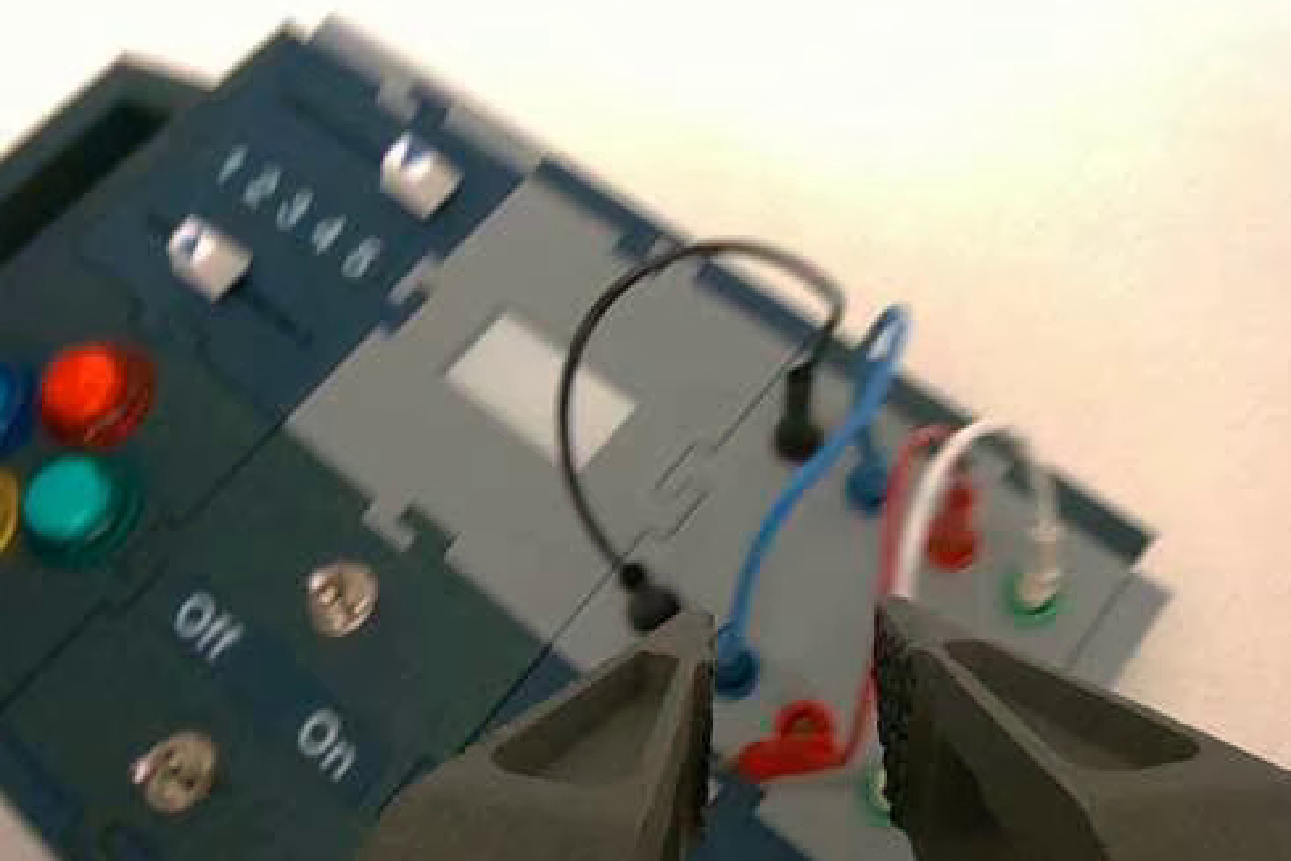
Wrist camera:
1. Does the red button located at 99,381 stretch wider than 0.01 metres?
yes
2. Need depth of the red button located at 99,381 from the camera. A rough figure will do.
0.30 metres
